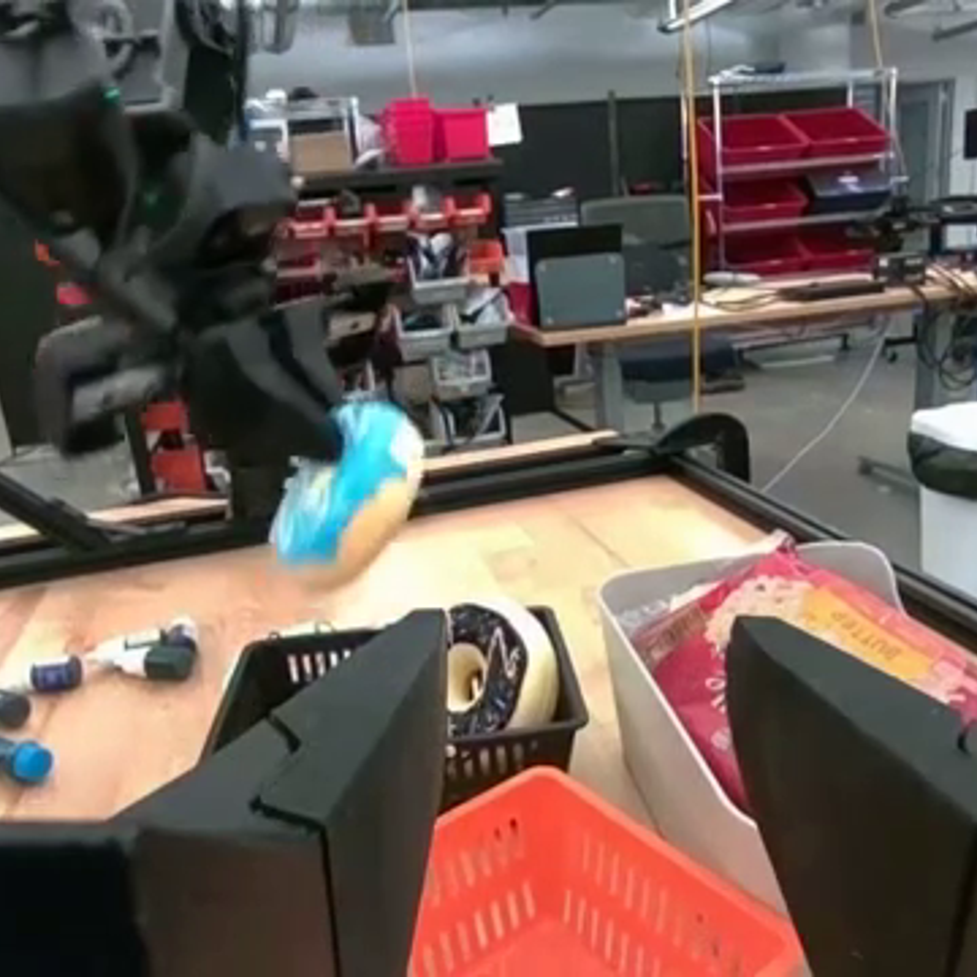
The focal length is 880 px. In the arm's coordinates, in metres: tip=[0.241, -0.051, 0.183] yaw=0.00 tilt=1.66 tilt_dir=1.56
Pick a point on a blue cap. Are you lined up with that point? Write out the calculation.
Blue cap: at (33, 761)
Going straight down, the gripper lands: below the image
Error right in the image ≈ -0.250 m
Error up in the image ≈ 0.269 m
Image right, in the arm's axes = (cos(yaw), sin(yaw)) = (cos(0.00), sin(0.00)) = (1.000, 0.000)
Image up, in the arm's axes = (-sin(yaw), cos(yaw)) = (0.000, 1.000)
Move = error right * image right + error up * image up = -0.250 * (1.000, 0.000) + 0.269 * (0.000, 1.000) = (-0.250, 0.269) m
Target = tip + move = (0.241, -0.051) + (-0.250, 0.269) = (-0.009, 0.218) m
Length of the move = sqrt((-0.250)^2 + 0.269^2) = 0.367 m
Lined up (within 0.02 m)? 0.367 >= 0.02, so no
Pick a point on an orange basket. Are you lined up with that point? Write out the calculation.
Orange basket: at (563, 894)
Going straight down, the gripper lands: below the image
Error right in the image ≈ -0.005 m
Error up in the image ≈ 0.150 m
Image right, in the arm's axes = (cos(yaw), sin(yaw)) = (cos(0.00), sin(0.00)) = (1.000, 0.000)
Image up, in the arm's axes = (-sin(yaw), cos(yaw)) = (0.000, 1.000)
Move = error right * image right + error up * image up = -0.005 * (1.000, 0.000) + 0.150 * (0.000, 1.000) = (-0.005, 0.150) m
Target = tip + move = (0.241, -0.051) + (-0.005, 0.150) = (0.236, 0.099) m
Length of the move = sqrt((-0.005)^2 + 0.150^2) = 0.150 m
Lined up (within 0.02 m)? 0.150 >= 0.02, so no
